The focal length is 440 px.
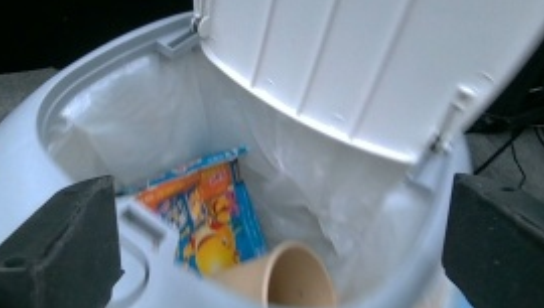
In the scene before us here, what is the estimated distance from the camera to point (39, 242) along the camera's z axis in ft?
0.219

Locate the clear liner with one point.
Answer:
(119, 127)

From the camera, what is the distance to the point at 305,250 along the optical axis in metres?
0.260

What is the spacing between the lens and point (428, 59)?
197mm

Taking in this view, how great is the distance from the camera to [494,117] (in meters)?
1.625

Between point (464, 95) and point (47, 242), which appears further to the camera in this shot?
point (464, 95)

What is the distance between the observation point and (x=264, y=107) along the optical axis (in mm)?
258

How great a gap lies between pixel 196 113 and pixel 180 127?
0.045ft

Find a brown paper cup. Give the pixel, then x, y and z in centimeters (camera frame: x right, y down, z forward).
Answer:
[291,278], at (1.1, 7.6, 26.6)

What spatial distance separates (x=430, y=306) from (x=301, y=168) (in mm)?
121

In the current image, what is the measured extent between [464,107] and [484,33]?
32mm

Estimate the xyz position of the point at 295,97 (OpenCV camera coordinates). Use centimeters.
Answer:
(1.2, -3.1, 24.4)

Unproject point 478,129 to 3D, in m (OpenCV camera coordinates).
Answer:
(0.762, -0.088, 1.677)

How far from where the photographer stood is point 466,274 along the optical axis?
90 millimetres

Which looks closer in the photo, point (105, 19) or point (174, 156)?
point (174, 156)

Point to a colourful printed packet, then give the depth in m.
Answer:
(206,206), 0.297 m

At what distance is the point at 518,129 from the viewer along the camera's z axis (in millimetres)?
1687

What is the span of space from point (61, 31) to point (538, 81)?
5.349 ft

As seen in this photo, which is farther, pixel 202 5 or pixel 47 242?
pixel 202 5

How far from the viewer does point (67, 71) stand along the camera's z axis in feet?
0.671
